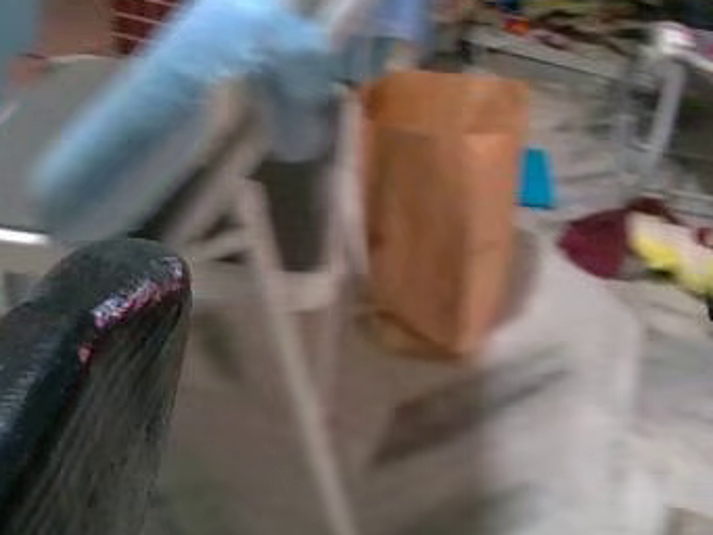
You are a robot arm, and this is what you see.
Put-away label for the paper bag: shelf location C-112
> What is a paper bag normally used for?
Carrying things
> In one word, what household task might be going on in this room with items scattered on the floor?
Tidying
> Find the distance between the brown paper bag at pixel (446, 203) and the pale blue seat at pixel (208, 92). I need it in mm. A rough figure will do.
540
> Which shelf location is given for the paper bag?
The paper bag should go to shelf location C-112.
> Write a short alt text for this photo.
A blurry view of a cluttered room with a brown paper bag standing on the floor near a light blue padded object.
